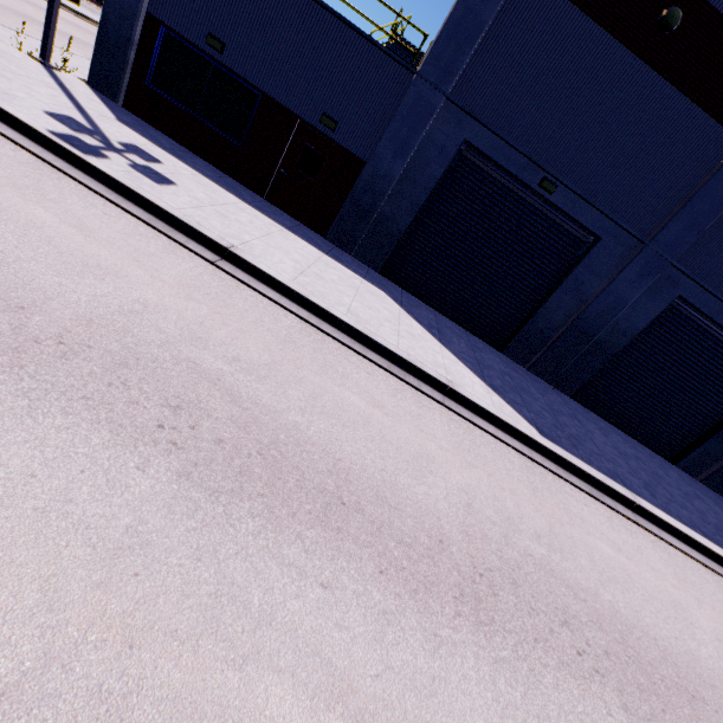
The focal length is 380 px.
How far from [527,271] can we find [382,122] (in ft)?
20.5

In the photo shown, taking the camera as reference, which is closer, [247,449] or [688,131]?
[247,449]

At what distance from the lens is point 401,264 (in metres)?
12.5

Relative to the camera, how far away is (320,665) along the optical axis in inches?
105

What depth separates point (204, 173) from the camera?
10.1 m

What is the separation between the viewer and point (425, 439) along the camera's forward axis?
5994mm

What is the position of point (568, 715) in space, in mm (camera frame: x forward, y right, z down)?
(3483, 1884, 3222)

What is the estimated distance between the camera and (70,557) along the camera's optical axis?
236cm

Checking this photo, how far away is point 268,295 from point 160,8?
31.3 ft

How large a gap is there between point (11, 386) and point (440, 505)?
4.57 m

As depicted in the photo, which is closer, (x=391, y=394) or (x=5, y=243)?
(x=5, y=243)

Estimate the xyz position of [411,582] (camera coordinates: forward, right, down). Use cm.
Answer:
(367, 48, 214)

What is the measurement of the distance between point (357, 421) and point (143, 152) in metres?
8.33

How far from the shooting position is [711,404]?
1334 centimetres

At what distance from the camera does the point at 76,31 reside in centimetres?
1916

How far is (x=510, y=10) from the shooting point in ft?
30.5

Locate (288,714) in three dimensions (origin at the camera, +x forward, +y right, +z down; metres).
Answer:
(2.36, -0.46, 2.20)

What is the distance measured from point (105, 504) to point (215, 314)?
3.29 m

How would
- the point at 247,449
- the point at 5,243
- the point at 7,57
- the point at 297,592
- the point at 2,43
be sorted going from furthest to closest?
the point at 2,43 → the point at 7,57 → the point at 5,243 → the point at 247,449 → the point at 297,592

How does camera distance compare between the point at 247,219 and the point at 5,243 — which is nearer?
the point at 5,243

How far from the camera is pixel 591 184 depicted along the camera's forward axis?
1066 cm

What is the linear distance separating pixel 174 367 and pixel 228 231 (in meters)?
4.50

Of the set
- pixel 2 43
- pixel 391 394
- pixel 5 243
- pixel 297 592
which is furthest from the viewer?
pixel 2 43
